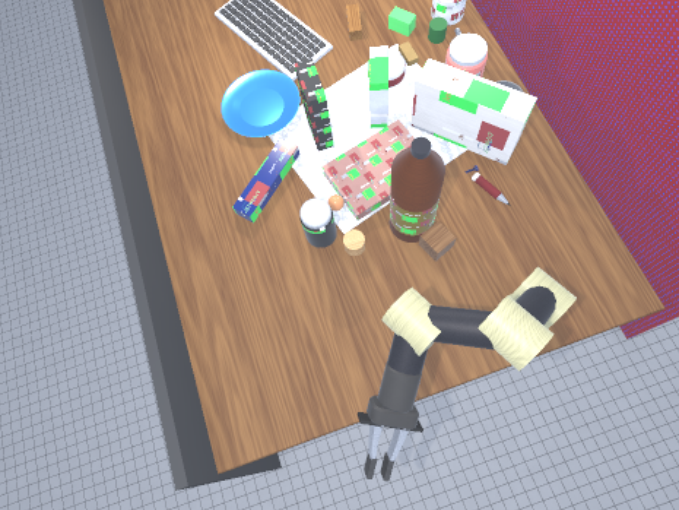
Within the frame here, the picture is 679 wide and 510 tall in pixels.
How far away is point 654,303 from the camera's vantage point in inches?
40.96

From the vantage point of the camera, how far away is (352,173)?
113.4 centimetres

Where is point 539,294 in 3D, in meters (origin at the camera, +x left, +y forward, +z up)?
(-0.292, 0.828, -0.056)

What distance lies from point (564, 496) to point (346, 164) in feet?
3.586

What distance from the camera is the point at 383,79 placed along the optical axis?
1046 millimetres

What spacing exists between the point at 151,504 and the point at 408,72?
1391 millimetres

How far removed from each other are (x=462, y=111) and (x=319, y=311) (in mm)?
476

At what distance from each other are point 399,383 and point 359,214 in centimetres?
41.3

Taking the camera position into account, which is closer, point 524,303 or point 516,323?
point 516,323

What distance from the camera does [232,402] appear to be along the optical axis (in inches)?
40.69

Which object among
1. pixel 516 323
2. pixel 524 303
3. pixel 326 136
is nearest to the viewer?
pixel 516 323

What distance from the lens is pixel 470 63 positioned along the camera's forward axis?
3.627 ft

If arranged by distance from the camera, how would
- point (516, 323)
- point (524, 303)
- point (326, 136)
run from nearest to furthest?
1. point (516, 323)
2. point (524, 303)
3. point (326, 136)

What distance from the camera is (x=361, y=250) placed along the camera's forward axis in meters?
1.092

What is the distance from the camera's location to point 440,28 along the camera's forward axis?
1221mm

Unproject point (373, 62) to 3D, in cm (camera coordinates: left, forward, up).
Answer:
(-6.6, 106.1, 38.1)

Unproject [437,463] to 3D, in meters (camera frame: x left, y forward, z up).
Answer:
(-0.271, 1.594, -0.580)

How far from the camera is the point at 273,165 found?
1146 mm

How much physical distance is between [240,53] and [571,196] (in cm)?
81.8

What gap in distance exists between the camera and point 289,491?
1.595m

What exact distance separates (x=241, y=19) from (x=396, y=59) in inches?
16.09

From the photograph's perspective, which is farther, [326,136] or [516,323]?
[326,136]
